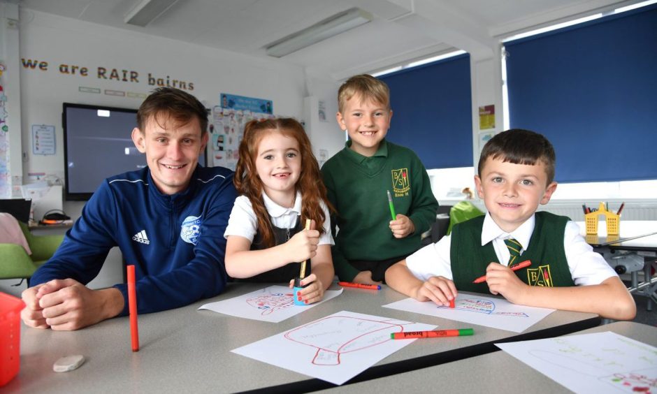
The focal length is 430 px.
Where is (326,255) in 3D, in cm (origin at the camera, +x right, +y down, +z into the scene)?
(-1, 19, 136)

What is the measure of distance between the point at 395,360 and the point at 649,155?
15.5 ft

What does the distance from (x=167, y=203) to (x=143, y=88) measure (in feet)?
13.5

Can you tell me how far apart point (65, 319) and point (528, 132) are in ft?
4.30

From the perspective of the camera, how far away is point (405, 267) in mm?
1292

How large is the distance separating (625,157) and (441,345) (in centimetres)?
462

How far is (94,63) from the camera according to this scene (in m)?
4.58

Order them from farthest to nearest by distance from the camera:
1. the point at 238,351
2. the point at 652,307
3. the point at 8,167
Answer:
the point at 8,167 → the point at 652,307 → the point at 238,351

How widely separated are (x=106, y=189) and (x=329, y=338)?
937 millimetres

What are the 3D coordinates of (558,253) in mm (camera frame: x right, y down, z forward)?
(611, 150, 1133)

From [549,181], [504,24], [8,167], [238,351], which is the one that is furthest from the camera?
[504,24]

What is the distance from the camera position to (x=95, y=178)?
4449 mm

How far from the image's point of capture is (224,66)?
5633 millimetres

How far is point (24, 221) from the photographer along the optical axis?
3732 mm

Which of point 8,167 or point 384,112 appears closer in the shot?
point 384,112

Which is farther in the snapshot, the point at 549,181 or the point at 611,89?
the point at 611,89

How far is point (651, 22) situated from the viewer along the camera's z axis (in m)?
4.16

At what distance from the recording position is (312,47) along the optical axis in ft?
18.3

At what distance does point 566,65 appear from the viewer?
15.3 ft

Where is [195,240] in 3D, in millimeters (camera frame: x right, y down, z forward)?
(-420, 138, 1342)

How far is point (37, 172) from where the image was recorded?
4.21 meters

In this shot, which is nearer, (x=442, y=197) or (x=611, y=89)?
(x=611, y=89)

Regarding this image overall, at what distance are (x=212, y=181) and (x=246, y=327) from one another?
0.72 m
